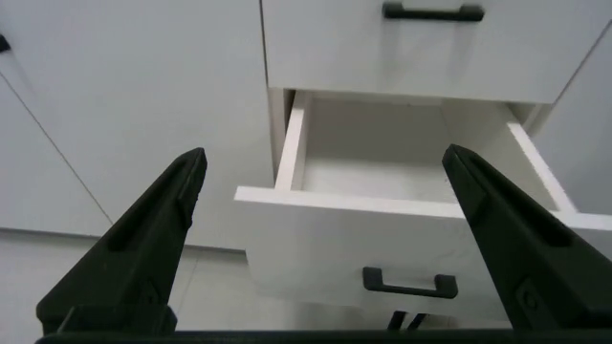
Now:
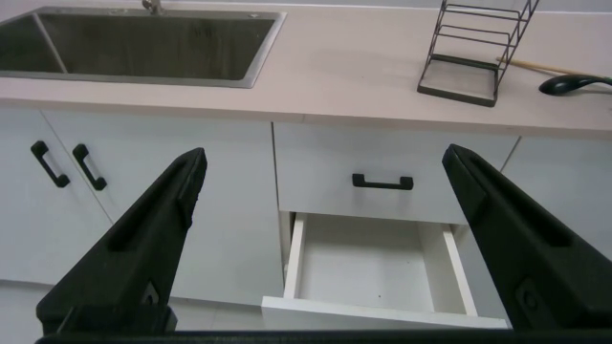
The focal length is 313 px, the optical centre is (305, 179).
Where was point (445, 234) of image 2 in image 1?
[509, 125]
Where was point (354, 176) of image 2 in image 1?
[385, 4]
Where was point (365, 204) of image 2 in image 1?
[399, 65]
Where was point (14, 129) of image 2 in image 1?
out of view
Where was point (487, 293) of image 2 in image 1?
hidden
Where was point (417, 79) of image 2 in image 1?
out of view
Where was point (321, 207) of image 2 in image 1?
[332, 76]
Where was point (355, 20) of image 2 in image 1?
out of view
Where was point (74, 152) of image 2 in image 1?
out of view
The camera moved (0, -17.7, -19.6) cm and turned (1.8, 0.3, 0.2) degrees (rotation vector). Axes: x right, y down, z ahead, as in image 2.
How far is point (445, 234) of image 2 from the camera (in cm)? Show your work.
Match in image 1: (509, 125)
Lens distortion: small
Without the rotation = (509, 125) rotated by (-1.8, -0.3, -0.2) degrees = (506, 135)
Shift in y = 135 − 234 = -99 px
Pixels from centre = 135 − 179 = -44 px
Depth = (focal length × move down − pixels from centre × move ahead) ÷ shift = (313 × (-17.7) − (-44) × (-19.6)) ÷ (-99) = (-5540.1 − 862.4) ÷ (-99) = -6402.5 ÷ (-99) = 64.7 cm
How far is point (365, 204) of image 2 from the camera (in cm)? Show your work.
Match in image 1: (399, 65)
Lens distortion: small
Without the rotation = (399, 65) rotated by (-1.8, -0.3, -0.2) degrees = (396, 76)
Shift in y = 76 − 204 = -128 px
Pixels from centre = 76 − 179 = -103 px
Depth = (focal length × move down − pixels from centre × move ahead) ÷ shift = (313 × (-17.7) − (-103) × (-19.6)) ÷ (-128) = (-5540.1 − 2018.8) ÷ (-128) = -7558.9 ÷ (-128) = 59.1 cm
